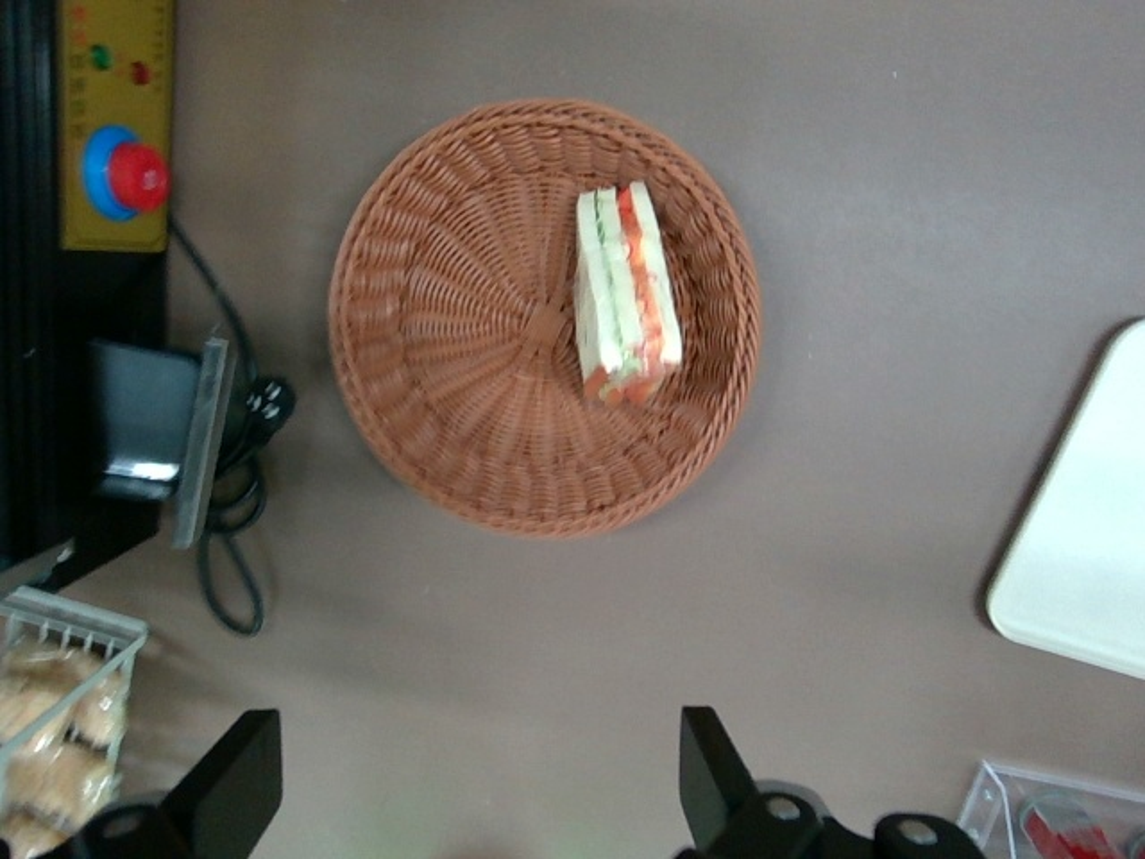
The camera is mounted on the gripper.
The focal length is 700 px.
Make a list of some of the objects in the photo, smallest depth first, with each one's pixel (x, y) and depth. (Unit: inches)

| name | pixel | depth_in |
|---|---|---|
| packaged bread roll | [628, 333] | 15.7 |
| black machine | [102, 425] | 19.0 |
| brown wicker basket | [451, 321] | 20.0 |
| white tray | [1070, 582] | 21.2 |
| white wire basket | [115, 639] | 22.9 |
| packaged bread roll | [67, 784] | 23.1 |
| clear plastic container | [990, 815] | 23.2 |

